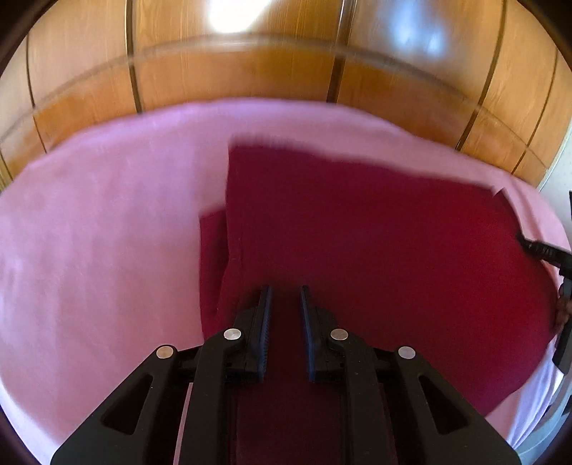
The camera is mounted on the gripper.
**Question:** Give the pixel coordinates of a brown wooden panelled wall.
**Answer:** (250, 82)

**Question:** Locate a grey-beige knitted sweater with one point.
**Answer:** not found

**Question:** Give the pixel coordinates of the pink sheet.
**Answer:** (100, 233)

